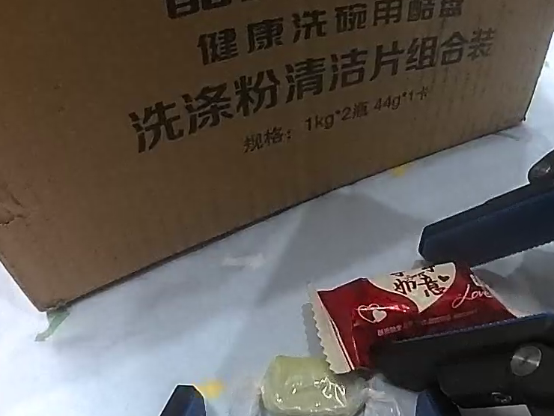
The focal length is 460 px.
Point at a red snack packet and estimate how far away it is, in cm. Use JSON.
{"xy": [358, 314], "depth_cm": 12.4}
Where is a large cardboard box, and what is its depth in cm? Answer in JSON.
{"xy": [163, 7], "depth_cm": 9.1}
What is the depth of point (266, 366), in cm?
13.3
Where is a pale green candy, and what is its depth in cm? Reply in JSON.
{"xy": [300, 389], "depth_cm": 12.1}
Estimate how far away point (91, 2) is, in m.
0.081
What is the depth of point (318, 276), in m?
0.152
